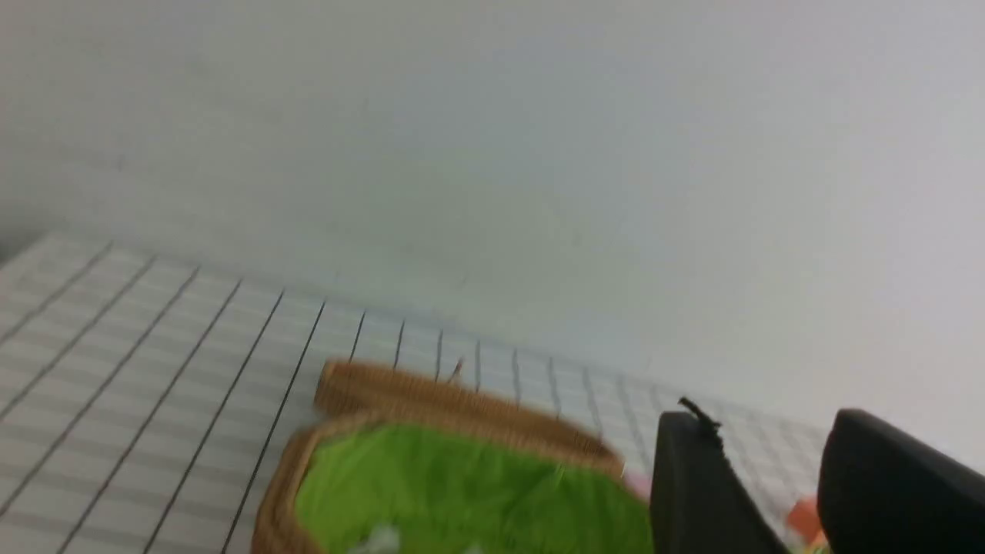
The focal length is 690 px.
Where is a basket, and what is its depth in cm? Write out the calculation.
Location: (360, 385)
Edge pixels: (320, 379), (601, 440)
Size in pixels = √((601 − 320)² + (440 − 379)²) = 288 px
Real size ≈ 25.2 cm
Depth = focal length × real size / size in pixels = 690 × 25.2 / 288 = 60.4 cm
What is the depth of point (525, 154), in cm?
72.1
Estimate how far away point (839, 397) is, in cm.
90.7
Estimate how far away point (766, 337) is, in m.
0.856
